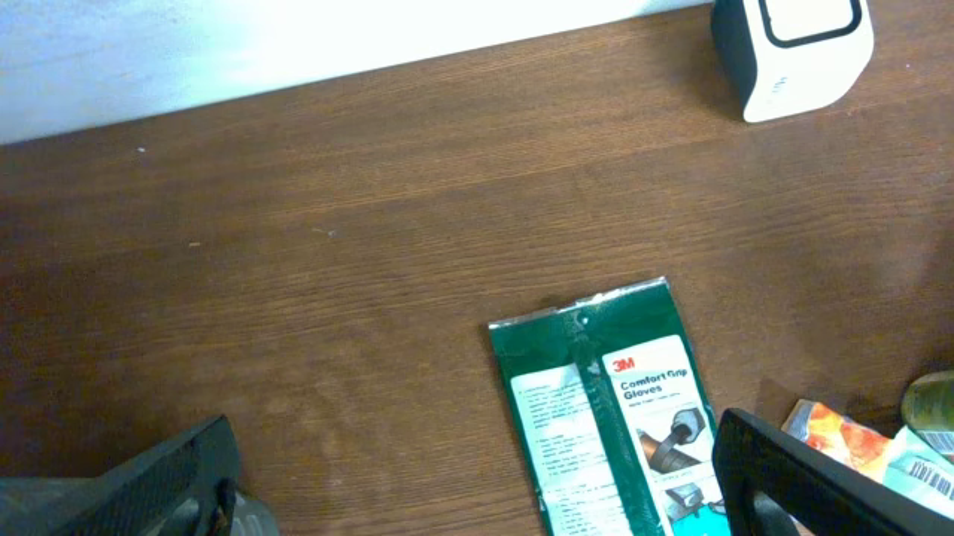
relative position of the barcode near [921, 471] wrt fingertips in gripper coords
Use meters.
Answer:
right: 0.282, down: 0.177 and forward: 0.146
